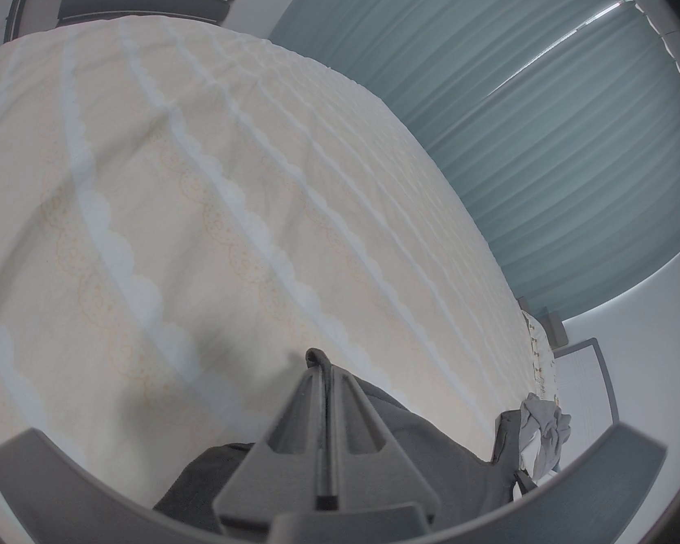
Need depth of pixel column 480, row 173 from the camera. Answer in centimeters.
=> The camera is 105.9 centimetres from pixel column 480, row 173.
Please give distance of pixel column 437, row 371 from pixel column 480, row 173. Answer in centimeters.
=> ~132.1 centimetres
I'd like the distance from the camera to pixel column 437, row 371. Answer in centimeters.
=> Roughly 20.6 centimetres.
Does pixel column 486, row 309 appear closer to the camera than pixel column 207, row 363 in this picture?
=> nope
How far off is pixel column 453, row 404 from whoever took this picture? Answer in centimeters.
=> It's 20.5 centimetres away.
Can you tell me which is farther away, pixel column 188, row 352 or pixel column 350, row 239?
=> Farther: pixel column 350, row 239
